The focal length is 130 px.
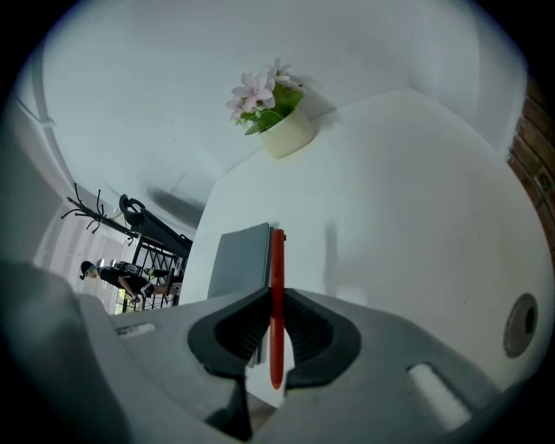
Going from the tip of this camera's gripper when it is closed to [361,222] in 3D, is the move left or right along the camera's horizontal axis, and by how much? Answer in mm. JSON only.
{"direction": "right", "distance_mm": 114}

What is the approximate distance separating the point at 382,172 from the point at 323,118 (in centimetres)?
26.7

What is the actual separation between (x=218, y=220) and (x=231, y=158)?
10.87 inches

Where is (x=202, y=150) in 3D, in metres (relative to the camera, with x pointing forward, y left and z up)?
(0.457, 0.308, 0.294)

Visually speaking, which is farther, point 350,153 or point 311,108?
point 311,108

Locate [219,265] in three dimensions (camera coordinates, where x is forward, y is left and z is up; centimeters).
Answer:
(27.3, 13.0, -9.9)

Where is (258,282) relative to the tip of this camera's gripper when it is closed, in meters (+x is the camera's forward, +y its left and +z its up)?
(0.084, 0.022, -0.040)

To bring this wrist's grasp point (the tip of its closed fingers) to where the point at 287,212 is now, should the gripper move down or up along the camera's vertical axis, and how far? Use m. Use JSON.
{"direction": "up", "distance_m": 0.069}

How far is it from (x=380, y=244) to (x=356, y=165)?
13.3 centimetres

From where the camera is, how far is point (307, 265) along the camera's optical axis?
171 millimetres

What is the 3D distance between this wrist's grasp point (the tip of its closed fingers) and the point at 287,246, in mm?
100

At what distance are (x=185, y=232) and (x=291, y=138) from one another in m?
1.58

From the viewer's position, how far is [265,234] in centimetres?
22.2

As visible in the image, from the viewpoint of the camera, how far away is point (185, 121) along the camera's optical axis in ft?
1.13

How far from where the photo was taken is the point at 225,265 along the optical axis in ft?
0.85

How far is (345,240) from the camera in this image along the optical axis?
0.507 feet

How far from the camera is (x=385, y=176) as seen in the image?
0.15m

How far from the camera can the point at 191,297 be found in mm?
316

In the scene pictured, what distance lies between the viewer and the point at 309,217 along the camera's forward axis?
0.20 meters

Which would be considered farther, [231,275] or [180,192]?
[180,192]

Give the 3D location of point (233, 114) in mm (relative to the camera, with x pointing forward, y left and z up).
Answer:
(269, 112, 275)

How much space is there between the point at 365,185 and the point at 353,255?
103 millimetres

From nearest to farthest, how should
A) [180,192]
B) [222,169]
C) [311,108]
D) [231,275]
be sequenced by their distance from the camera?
[231,275] < [311,108] < [222,169] < [180,192]

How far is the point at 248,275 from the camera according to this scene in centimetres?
21.0

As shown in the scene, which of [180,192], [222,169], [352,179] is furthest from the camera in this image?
[180,192]

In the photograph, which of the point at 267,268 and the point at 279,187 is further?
the point at 279,187

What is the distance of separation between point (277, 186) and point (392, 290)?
0.27 metres
